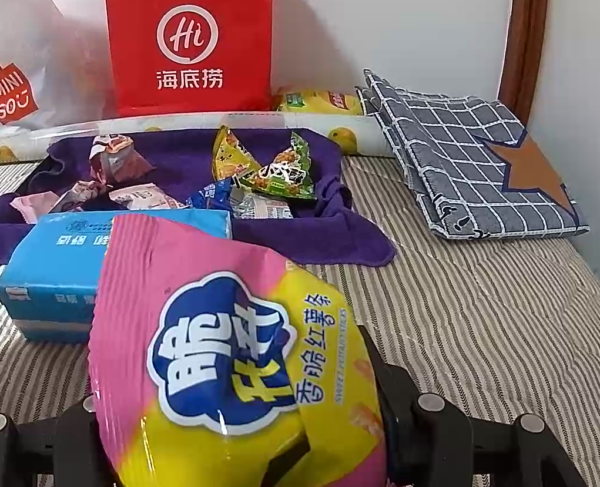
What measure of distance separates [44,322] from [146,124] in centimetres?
31.2

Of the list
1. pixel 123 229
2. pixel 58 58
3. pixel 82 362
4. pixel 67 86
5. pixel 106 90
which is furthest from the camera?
pixel 106 90

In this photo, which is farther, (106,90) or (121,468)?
(106,90)

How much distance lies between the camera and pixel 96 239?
0.681 feet

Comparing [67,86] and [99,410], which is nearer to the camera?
[99,410]

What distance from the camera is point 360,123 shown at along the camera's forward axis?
1.538ft

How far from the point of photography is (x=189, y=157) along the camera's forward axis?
16.77 inches

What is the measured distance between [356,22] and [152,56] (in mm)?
337

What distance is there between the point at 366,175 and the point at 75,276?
0.355 metres

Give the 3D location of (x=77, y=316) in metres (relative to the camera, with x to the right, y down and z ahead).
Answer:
(-0.136, 0.046, 0.190)

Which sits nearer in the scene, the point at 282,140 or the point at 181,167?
the point at 181,167

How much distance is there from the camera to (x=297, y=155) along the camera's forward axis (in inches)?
12.93

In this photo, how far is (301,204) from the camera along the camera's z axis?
337 millimetres

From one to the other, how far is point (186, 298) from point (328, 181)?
0.873ft

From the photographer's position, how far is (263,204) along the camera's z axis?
12.50 inches

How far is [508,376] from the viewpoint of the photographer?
0.718 feet

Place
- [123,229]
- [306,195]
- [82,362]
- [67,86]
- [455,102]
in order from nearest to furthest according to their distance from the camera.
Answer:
[123,229] < [82,362] < [306,195] < [67,86] < [455,102]

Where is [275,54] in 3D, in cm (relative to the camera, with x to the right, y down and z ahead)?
(-3.4, -31.6, 54.8)

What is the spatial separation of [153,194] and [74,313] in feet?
0.537

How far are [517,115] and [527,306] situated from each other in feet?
1.590

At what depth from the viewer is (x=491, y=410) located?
0.198 metres

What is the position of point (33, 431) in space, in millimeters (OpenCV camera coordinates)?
(-63, 46, 61)

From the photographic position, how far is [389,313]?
263 mm
